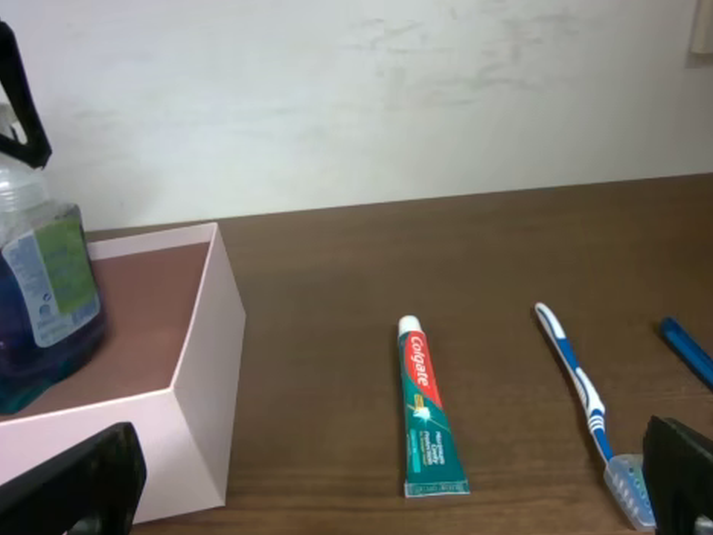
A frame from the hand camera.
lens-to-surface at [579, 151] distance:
587 mm
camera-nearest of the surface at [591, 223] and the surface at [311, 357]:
The surface at [311, 357]
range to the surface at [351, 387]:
350 mm
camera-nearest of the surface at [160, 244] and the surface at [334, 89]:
The surface at [160, 244]
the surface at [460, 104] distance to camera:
567 mm
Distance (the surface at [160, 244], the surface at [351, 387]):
179 mm
